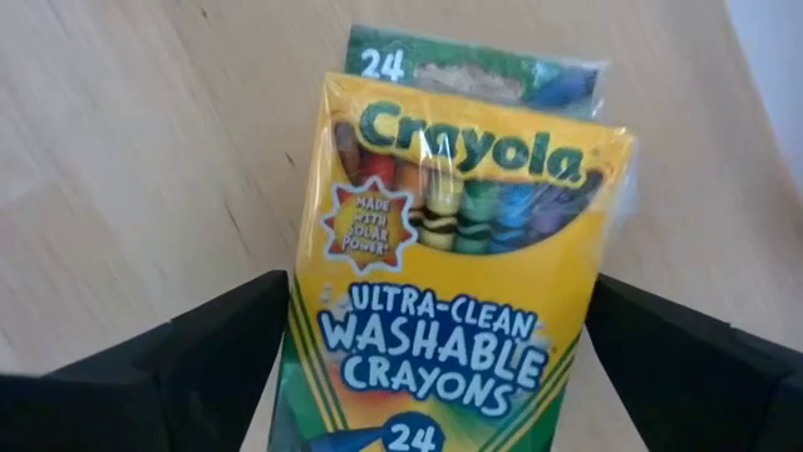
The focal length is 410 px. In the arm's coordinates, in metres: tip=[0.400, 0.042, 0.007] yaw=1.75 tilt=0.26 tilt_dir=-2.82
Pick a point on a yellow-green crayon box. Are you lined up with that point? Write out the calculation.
Yellow-green crayon box: at (452, 239)
Going straight down, the gripper lands at: (437, 295)
Error right in the image ~ 0.001 m
Error up in the image ~ 0.018 m
Image right, in the arm's axes = (cos(yaw), sin(yaw)) = (cos(1.75), sin(1.75)) = (-0.178, 0.984)
Image up, in the arm's axes = (-sin(yaw), cos(yaw)) = (-0.984, -0.178)
Move = error right * image right + error up * image up = 0.001 * (-0.178, 0.984) + 0.018 * (-0.984, -0.178) = (-0.018, -0.002) m
Target = tip + move = (0.400, 0.042) + (-0.018, -0.002) = (0.382, 0.040) m
Length of the move = sqrt((-0.018)**2 + (-0.002)**2) = 0.018 m
Lined up (within 0.02 m)? 0.018 < 0.02, so yes
